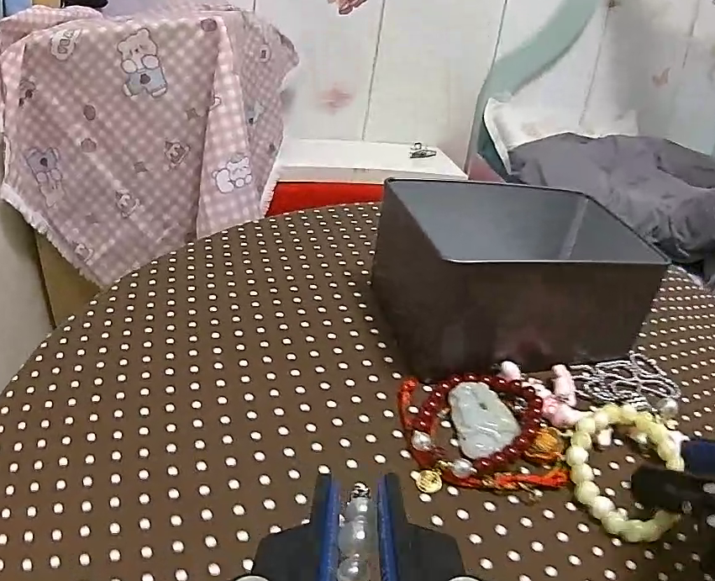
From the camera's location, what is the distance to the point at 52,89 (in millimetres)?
799

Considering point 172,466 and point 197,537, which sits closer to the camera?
point 197,537

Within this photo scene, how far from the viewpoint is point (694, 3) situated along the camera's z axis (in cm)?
146.0

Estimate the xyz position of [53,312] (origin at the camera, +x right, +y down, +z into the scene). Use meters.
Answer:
(-0.710, 0.030, 1.068)

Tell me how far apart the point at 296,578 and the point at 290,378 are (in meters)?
0.16

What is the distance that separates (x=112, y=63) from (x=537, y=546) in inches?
37.81

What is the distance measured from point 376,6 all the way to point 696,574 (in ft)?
5.39

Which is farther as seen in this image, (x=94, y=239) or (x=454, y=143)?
(x=454, y=143)

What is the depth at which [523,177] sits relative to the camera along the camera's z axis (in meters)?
1.42

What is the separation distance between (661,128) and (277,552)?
7.139 feet

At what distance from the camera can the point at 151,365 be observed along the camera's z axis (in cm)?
23.2

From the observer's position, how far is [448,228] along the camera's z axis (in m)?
0.30

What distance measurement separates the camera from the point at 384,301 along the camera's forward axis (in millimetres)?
284

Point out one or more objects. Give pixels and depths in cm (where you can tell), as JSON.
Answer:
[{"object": "bracelet", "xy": [580, 467]}, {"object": "dotted brown table", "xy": [152, 430], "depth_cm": 19.8}, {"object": "dark grey open box", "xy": [523, 263], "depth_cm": 21.5}]

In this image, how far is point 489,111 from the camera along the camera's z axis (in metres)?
1.61

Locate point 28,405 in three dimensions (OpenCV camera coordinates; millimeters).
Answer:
(-151, 48, 199)

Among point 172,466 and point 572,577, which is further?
point 172,466

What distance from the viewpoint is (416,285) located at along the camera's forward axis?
0.772 ft
